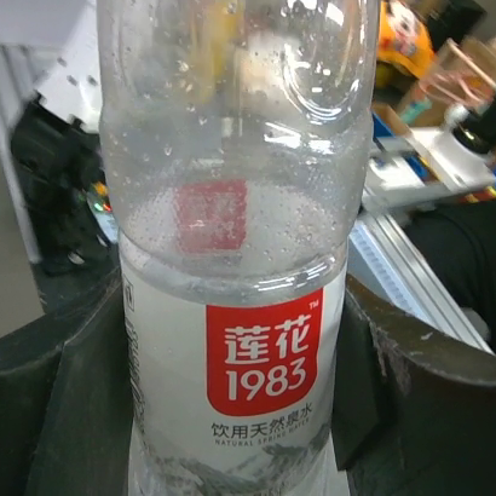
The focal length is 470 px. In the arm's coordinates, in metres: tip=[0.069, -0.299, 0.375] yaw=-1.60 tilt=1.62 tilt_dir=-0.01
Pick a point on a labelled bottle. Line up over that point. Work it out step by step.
Labelled bottle: pixel (238, 18)
Going straight down, the gripper lands at: (230, 267)
Offset right in the picture ≈ -0.028 m
Offset up in the picture ≈ -0.017 m, ignoring height (the point only appears above the landing spot because of the viewpoint)
Picture right, in the arm's axes = (cos(yaw), sin(yaw)) = (cos(-1.60), sin(-1.60)) = (-0.029, -1.000)
Picture up, in the arm's axes = (-sin(yaw), cos(yaw)) = (1.000, -0.029)
Move = offset right × picture right + offset up × picture up = -0.028 × (-0.029, -1.000) + (-0.017) × (1.000, -0.029) = (-0.016, 0.028) m
Target = tip + move = (0.069, -0.299) + (-0.016, 0.028) = (0.053, -0.271) m
Length of the move = √((-0.016)² + 0.028²) = 0.032 m
Lined up before moving (within 0.02 m)? 0.032 ≥ 0.02, so no
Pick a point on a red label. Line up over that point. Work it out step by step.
Red label: pixel (263, 347)
Going straight down, the gripper lands at: (230, 267)
Offset right in the picture ≈ -0.008 m, ignoring height (the point only appears right of the landing spot because of the viewpoint)
Offset up in the picture ≈ -0.048 m
Picture right, in the arm's axes = (cos(yaw), sin(yaw)) = (cos(-1.60), sin(-1.60)) = (-0.029, -1.000)
Picture up, in the arm's axes = (-sin(yaw), cos(yaw)) = (1.000, -0.029)
Move = offset right × picture right + offset up × picture up = -0.008 × (-0.029, -1.000) + (-0.048) × (1.000, -0.029) = (-0.048, 0.009) m
Target = tip + move = (0.069, -0.299) + (-0.048, 0.009) = (0.021, -0.290) m
Length of the move = √((-0.048)² + 0.009²) = 0.049 m
Lined up before moving (within 0.02 m)? 0.049 ≥ 0.02, so no
